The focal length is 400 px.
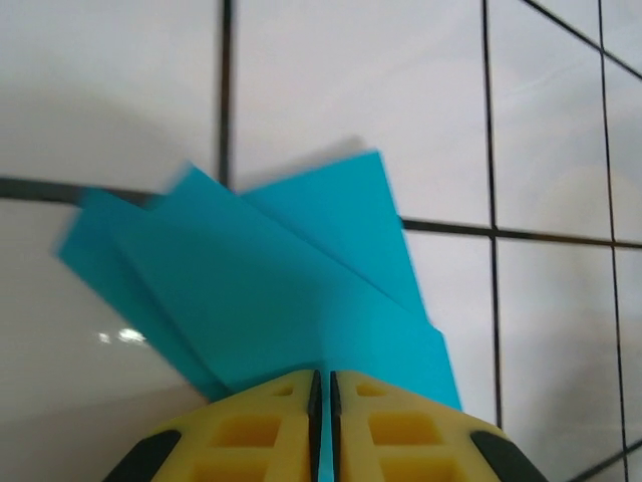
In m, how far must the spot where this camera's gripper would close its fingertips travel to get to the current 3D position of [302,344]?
0.011

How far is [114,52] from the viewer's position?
7.8 cm

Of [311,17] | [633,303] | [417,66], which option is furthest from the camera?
[633,303]

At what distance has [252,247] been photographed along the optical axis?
0.290ft

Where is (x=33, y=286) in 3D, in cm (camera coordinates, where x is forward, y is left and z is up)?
(6.8, 5.0, -0.8)

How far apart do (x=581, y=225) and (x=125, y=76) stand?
0.188 metres

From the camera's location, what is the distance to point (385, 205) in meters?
0.109

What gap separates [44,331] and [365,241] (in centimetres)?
7.3

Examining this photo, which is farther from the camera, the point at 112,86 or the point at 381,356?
the point at 381,356

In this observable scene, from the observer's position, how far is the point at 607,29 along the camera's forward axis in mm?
207

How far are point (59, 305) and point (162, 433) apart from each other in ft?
0.096

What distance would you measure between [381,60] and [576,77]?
0.126 m

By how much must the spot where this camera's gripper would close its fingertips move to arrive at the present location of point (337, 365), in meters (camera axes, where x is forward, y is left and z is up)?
(0.005, -0.003, 0.004)

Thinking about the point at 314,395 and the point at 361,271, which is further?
the point at 361,271

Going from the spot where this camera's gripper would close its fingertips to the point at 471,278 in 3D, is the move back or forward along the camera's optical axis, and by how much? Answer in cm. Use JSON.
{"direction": "forward", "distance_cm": 4.0}

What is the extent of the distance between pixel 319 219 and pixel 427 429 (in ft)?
0.171

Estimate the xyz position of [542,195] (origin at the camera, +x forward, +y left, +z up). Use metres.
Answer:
(0.162, -0.092, 0.020)

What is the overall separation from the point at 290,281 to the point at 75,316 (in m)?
0.044

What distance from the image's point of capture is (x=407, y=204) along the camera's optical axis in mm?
119

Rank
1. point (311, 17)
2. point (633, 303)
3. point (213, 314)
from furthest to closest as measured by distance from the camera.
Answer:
point (633, 303), point (311, 17), point (213, 314)

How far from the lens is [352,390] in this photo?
79mm

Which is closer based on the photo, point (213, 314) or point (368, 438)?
point (368, 438)

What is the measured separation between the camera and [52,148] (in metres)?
0.071

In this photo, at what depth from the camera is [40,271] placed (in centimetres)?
6.9

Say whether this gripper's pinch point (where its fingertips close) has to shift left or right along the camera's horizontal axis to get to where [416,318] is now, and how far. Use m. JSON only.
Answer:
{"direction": "right", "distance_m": 0.027}

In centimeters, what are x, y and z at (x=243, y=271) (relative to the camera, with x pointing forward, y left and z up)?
(8.7, 1.7, -0.6)

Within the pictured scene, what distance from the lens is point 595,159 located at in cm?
19.1
